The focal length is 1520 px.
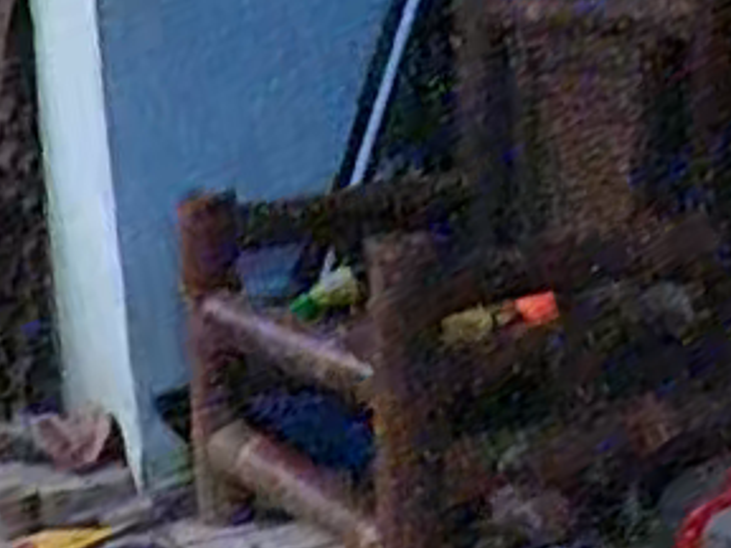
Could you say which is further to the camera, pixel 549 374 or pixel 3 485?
pixel 3 485

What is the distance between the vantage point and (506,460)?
1770mm

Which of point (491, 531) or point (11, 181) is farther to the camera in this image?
point (11, 181)

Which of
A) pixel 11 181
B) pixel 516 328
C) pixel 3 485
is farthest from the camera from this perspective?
pixel 11 181

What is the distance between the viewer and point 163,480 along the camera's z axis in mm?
2059

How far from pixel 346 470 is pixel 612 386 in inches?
12.90

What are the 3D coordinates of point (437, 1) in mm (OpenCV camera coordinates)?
(101, -383, 2141)

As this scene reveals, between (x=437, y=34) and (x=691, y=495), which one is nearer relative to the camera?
(x=691, y=495)

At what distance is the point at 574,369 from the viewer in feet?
5.824

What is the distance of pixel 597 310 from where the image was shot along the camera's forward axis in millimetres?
1823

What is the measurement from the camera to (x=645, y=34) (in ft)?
6.036

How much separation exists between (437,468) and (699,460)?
0.299m

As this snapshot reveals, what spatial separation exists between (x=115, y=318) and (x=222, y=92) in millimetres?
359

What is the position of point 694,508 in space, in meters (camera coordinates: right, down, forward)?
(0.371, 0.265, 1.741)

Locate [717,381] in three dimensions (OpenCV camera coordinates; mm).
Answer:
(400, 123, 1758)

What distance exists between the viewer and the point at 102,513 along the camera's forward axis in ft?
6.792

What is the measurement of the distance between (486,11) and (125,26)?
19.31 inches

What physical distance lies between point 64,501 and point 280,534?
351 mm

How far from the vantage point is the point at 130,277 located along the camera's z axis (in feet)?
6.888

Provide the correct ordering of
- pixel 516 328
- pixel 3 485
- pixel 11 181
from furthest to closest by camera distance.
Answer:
1. pixel 11 181
2. pixel 3 485
3. pixel 516 328

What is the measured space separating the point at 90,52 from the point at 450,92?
1.677ft

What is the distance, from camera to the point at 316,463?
176.2cm

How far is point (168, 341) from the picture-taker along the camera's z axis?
203.5cm
